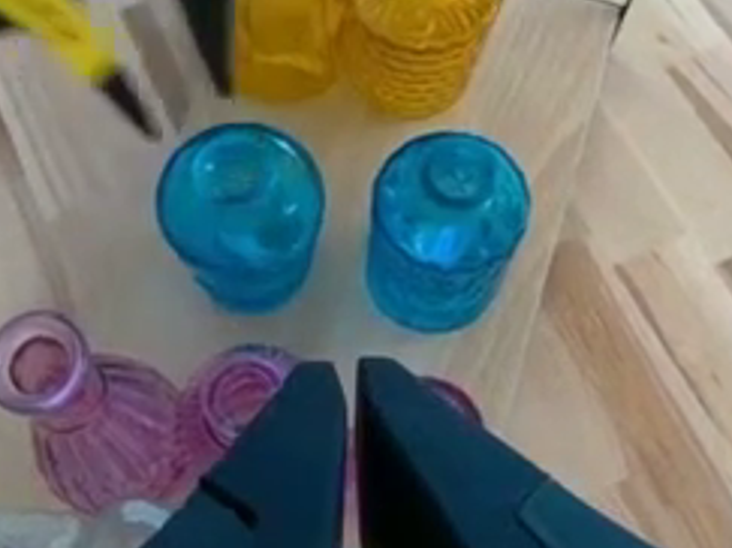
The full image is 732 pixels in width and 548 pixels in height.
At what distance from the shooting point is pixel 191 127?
0.504 meters

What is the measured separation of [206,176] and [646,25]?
0.317 m

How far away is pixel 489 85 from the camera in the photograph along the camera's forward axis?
51.5cm

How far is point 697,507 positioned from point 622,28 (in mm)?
271

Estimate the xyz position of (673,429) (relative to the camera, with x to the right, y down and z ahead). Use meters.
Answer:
(0.147, 0.075, 0.500)

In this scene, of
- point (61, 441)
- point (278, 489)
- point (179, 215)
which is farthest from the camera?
point (179, 215)

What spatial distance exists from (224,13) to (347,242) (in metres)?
0.187

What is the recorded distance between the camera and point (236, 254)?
1.288 feet

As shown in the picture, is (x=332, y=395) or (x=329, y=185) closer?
(x=332, y=395)

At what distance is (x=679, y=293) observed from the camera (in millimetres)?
525

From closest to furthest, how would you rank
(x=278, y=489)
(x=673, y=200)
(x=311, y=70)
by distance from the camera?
(x=278, y=489) < (x=311, y=70) < (x=673, y=200)

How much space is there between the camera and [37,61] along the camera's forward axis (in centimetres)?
56.6

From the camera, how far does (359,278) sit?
47.7 cm

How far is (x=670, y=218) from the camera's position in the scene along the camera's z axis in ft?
1.773

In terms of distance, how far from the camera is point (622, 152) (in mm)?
554

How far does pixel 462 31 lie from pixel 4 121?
279 mm

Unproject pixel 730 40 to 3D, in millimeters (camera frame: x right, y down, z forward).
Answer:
(206, -135, 581)

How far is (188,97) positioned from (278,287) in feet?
0.585

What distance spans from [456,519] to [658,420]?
1.495 ft

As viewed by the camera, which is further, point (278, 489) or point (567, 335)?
point (567, 335)

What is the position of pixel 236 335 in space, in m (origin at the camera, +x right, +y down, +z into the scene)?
(-0.063, 0.029, 0.465)

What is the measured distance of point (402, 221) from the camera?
0.392 m

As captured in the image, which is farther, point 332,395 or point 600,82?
point 600,82
